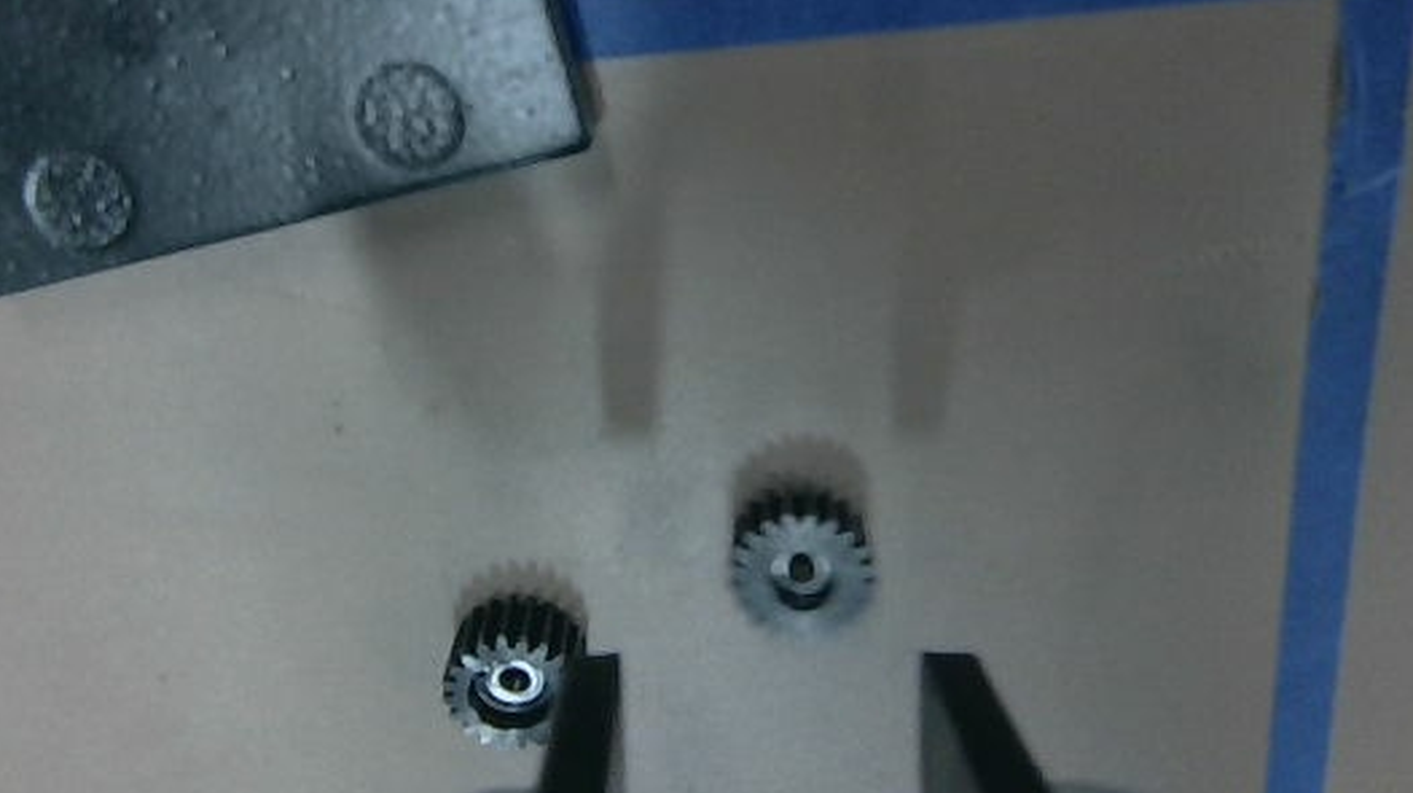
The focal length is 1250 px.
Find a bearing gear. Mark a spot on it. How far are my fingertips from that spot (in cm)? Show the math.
Where the fingertips would meet: at (770, 728), depth: about 16.0 cm
Bearing gear: at (514, 646), depth: about 19.2 cm
Ahead = object depth - fingertip depth = 19.2 - 16.0 = 3.2 cm
Right of the fingertips: about -3.7 cm
Down from the fingertips: about -0.1 cm
Straight-line distance = sqrt(ahead^2 + right^2 + down^2) = sqrt(3.2^2 + (-3.7)^2 + (-0.1)^2) = 4.9 cm
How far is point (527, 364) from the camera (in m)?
0.182
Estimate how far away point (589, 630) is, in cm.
19.9
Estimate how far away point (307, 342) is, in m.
0.181
